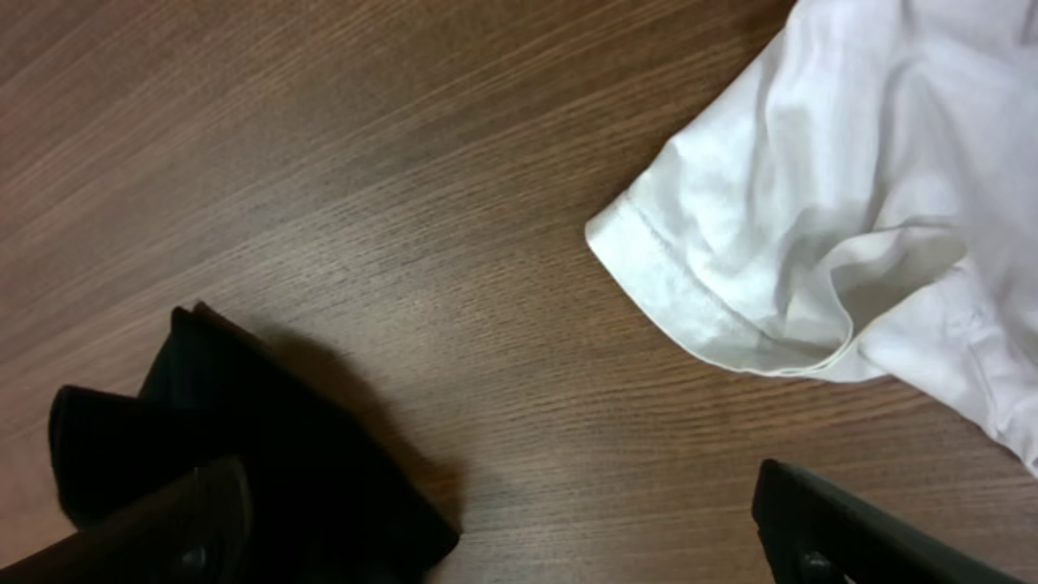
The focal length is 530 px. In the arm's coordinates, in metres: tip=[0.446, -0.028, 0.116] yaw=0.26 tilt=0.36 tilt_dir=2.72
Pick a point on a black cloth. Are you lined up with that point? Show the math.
Black cloth: pixel (347, 528)
Spot straight below the gripper: (602, 316)
Gap right in the picture ≈ -0.119 m
Gap up in the picture ≈ -0.115 m
Picture right, in the arm's axes = (cos(yaw), sin(yaw)) = (cos(0.26), sin(0.26)) = (0.966, 0.257)
Picture up, in the arm's axes = (-sin(yaw), cos(yaw)) = (-0.257, 0.966)
Move = gap right × picture right + gap up × picture up = -0.119 × (0.966, 0.257) + (-0.115) × (-0.257, 0.966) = (-0.085, -0.142) m
New position = tip + move = (0.446, -0.028) + (-0.085, -0.142) = (0.361, -0.170) m
Length of the move = √((-0.085)² + (-0.142)²) = 0.165 m
Lined up (within 0.02 m)? 0.165 ≥ 0.02, so no
